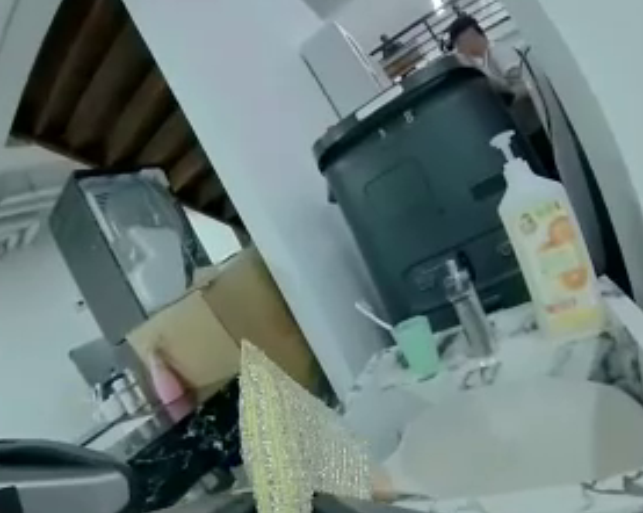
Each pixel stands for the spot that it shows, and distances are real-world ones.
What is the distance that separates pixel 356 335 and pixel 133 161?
7.298 feet

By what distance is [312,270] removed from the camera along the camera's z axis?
109.3cm

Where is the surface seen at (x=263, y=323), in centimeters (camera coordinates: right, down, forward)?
(-17.2, 19.7, 101.4)

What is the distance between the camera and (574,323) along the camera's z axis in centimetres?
46.0

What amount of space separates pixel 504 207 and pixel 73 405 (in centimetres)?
335.3

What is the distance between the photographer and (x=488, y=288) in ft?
2.936

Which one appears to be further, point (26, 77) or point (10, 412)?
point (10, 412)

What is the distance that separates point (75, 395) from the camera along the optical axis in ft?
8.137

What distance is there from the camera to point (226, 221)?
3045 mm

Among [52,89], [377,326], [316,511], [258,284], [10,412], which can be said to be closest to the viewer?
[316,511]

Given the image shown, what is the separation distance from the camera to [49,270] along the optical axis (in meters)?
2.775

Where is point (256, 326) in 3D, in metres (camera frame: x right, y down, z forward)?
(-0.189, 0.200, 0.994)

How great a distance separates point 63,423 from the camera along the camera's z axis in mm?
2297

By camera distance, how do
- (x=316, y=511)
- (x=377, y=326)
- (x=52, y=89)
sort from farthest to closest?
(x=52, y=89) > (x=377, y=326) > (x=316, y=511)

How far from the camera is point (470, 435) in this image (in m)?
0.485

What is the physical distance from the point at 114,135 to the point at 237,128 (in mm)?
1666

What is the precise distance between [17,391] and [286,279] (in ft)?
9.102

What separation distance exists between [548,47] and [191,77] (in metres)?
0.967

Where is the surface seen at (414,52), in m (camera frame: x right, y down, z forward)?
(1.466, -3.239, 5.281)

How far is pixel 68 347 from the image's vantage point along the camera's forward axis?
262.1 cm

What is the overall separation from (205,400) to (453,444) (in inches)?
24.39

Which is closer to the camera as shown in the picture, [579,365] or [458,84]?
[579,365]

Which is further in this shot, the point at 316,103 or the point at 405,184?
the point at 316,103
